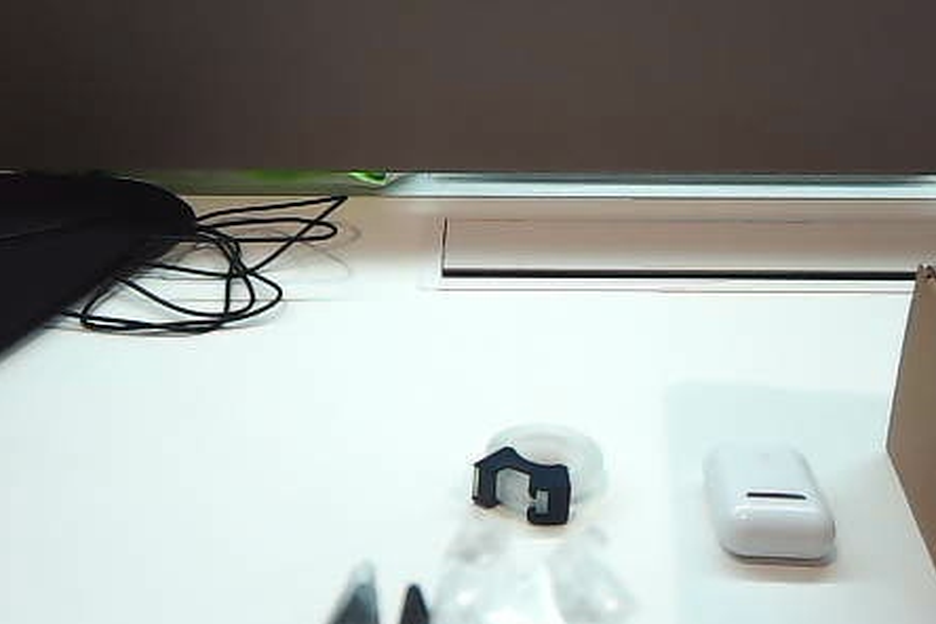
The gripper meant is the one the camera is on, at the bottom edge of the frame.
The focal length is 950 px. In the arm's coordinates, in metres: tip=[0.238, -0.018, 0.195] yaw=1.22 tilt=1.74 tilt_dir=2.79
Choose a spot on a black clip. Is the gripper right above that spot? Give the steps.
Black clip: pixel (525, 481)
Where the gripper would land: below the picture
Offset right in the picture ≈ 0.023 m
Offset up in the picture ≈ 0.251 m
Picture right, in the arm's axes = (cos(yaw), sin(yaw)) = (cos(1.22), sin(1.22)) = (0.344, 0.939)
Picture up, in the arm's axes = (-sin(yaw), cos(yaw)) = (-0.939, 0.344)
Move = offset right · picture right + offset up · picture up = 0.023 · (0.344, 0.939) + 0.251 · (-0.939, 0.344) = (-0.228, 0.108) m
Goal = tip + move = (0.238, -0.018) + (-0.228, 0.108) = (0.010, 0.090) m
Distance to move = √((-0.228)² + 0.108²) = 0.252 m
Lined up (within 0.02 m)? 0.252 ≥ 0.02, so no
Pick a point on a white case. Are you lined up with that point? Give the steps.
White case: pixel (768, 498)
Where the gripper would land: below the picture
Offset right in the picture ≈ 0.112 m
Offset up in the picture ≈ 0.229 m
Picture right, in the arm's axes = (cos(yaw), sin(yaw)) = (cos(1.22), sin(1.22)) = (0.344, 0.939)
Picture up, in the arm's axes = (-sin(yaw), cos(yaw)) = (-0.939, 0.344)
Move = offset right · picture right + offset up · picture up = 0.112 · (0.344, 0.939) + 0.229 · (-0.939, 0.344) = (-0.177, 0.184) m
Goal = tip + move = (0.238, -0.018) + (-0.177, 0.184) = (0.061, 0.166) m
Distance to move = √((-0.177)² + 0.184²) = 0.255 m
Lined up (within 0.02 m)? 0.255 ≥ 0.02, so no
